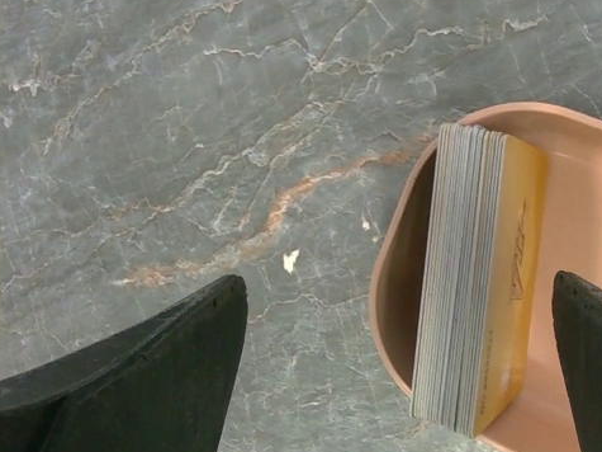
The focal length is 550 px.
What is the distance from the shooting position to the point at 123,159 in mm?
288

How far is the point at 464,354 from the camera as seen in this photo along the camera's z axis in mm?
149

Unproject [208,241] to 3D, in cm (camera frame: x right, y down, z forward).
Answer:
(-4.1, 0.7, 26.3)

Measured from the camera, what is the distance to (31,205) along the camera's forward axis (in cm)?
32.1

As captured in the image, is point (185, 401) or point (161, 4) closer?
point (185, 401)

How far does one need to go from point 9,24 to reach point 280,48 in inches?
6.76

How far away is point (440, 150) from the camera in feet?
0.494

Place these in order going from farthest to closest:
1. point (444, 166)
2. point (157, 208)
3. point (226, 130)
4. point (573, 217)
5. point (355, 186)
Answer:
point (157, 208), point (226, 130), point (355, 186), point (573, 217), point (444, 166)

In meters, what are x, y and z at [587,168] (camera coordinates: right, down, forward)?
(0.098, -0.020, 0.173)

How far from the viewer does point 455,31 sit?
0.666 ft

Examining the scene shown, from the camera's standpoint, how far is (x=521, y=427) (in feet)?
0.548

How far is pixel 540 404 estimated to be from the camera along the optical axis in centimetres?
18.2

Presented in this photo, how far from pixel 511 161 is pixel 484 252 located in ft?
0.089

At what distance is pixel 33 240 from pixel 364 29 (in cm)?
21.1

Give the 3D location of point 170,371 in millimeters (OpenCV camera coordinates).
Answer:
(-23, 26, 106)

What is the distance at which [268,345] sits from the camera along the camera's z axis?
0.815ft

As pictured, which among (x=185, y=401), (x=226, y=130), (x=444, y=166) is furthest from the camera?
(x=226, y=130)

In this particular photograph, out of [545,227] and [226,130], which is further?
[226,130]

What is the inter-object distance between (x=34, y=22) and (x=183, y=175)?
0.421 ft

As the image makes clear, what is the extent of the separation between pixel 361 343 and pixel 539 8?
147 millimetres

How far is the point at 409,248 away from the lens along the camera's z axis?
0.177 metres

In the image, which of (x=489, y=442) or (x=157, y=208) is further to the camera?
(x=157, y=208)

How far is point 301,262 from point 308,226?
16 millimetres
